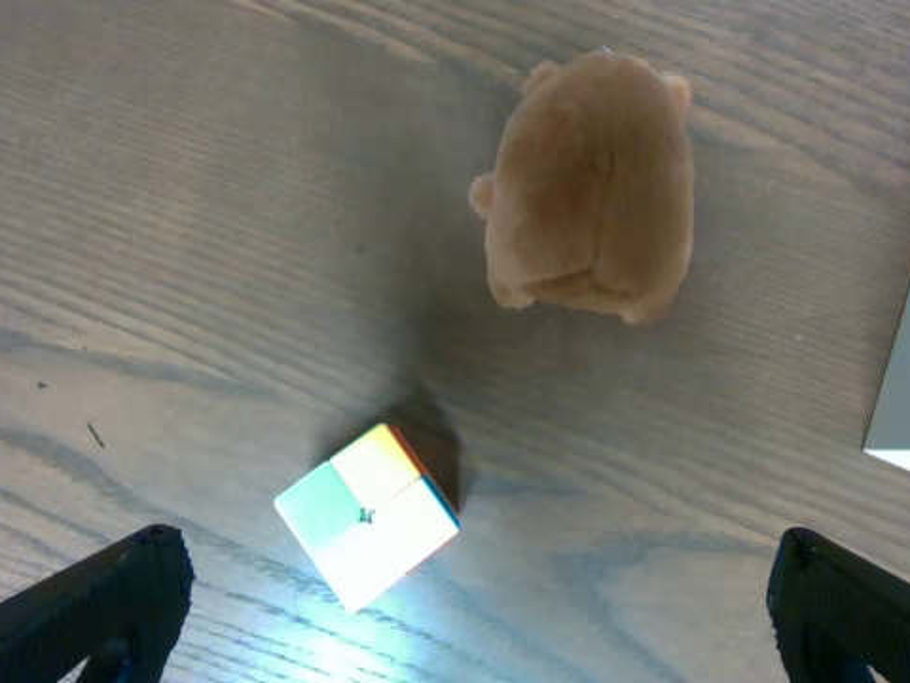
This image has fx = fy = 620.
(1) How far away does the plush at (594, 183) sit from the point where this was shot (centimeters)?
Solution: The camera is 22.2 cm from the plush at (594, 183).
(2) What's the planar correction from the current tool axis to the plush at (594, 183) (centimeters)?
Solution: 4.5 cm right and 2.6 cm up in the end effector's frame.
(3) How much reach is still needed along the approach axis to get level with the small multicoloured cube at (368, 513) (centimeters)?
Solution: 10.2 cm forward.
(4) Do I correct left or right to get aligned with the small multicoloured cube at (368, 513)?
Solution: Left.
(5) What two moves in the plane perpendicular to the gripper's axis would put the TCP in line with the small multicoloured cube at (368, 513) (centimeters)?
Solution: To line the gripper up with the small multicoloured cube at (368, 513) in its own frame, it should move 3.7 cm left and 8.1 cm down.
